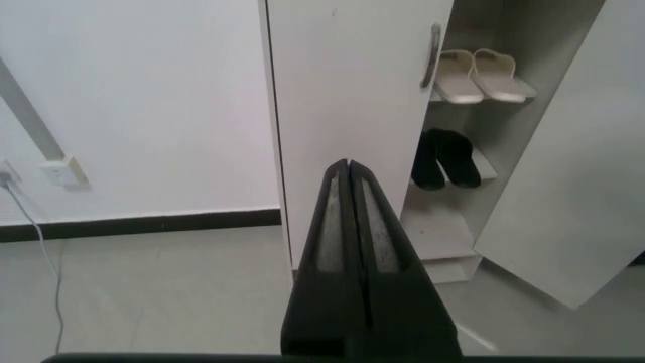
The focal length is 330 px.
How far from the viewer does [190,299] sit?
3.310ft

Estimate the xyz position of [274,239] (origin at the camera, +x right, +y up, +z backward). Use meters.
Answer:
(-0.165, -0.189, -1.168)

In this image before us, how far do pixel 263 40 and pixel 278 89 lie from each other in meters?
0.082

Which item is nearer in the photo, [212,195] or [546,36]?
[546,36]

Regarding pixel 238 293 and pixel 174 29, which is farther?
pixel 238 293

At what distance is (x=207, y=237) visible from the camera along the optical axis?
3.820 ft

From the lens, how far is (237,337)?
3.057 feet

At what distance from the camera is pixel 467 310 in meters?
1.005

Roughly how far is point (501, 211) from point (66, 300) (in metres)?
1.285

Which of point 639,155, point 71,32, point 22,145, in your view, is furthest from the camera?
point 22,145

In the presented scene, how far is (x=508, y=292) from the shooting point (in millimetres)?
1047

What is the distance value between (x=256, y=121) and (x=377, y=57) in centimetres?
49.0

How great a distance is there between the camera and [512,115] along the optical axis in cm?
77.7

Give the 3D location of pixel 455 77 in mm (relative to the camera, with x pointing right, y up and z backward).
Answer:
(285, 232, -698)

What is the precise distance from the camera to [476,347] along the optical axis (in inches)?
36.05

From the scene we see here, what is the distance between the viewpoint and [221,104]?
34.62 inches

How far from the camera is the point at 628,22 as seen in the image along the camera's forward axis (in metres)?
0.515

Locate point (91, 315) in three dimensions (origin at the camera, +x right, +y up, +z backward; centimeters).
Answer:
(-68.6, -38.5, -97.7)

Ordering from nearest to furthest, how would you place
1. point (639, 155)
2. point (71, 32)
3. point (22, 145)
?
point (639, 155) → point (71, 32) → point (22, 145)

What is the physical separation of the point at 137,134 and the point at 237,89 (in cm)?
32.0

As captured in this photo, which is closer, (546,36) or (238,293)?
(546,36)

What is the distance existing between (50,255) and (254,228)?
68.7 centimetres

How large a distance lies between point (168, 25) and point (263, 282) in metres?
0.757
